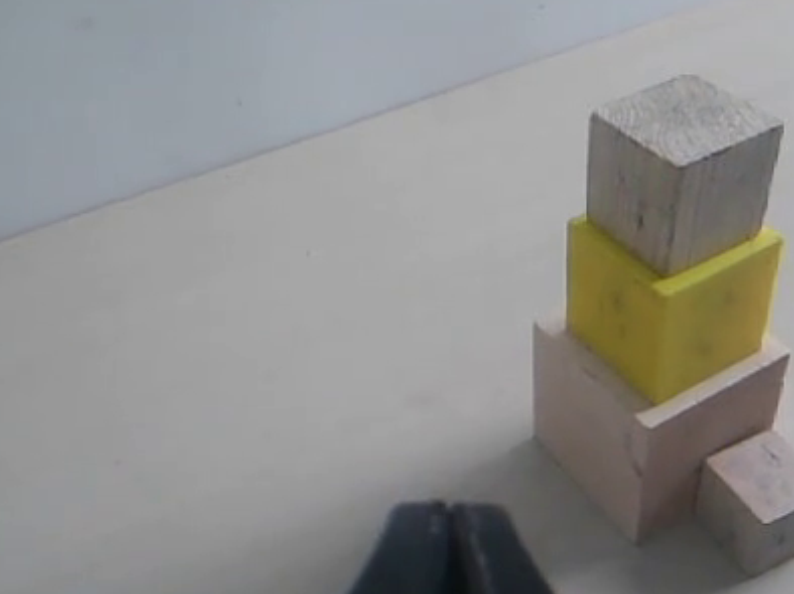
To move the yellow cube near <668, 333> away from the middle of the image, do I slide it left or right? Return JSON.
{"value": "right"}
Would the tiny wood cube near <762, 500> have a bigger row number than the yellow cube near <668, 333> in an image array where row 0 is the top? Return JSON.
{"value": "yes"}
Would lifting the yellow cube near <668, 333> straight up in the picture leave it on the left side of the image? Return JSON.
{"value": "no"}
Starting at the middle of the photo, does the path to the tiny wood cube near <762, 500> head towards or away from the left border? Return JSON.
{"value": "away from"}
